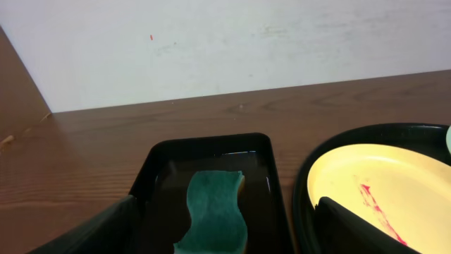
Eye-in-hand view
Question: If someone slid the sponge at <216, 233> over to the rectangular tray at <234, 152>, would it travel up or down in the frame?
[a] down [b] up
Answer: [b]

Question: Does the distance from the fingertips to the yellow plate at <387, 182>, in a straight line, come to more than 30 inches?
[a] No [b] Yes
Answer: [a]

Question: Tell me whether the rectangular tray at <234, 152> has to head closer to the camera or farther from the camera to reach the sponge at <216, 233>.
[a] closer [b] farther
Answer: [a]

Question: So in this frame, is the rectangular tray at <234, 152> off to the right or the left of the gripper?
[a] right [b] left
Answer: [a]

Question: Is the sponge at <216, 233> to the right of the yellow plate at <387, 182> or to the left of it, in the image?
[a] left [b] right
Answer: [a]

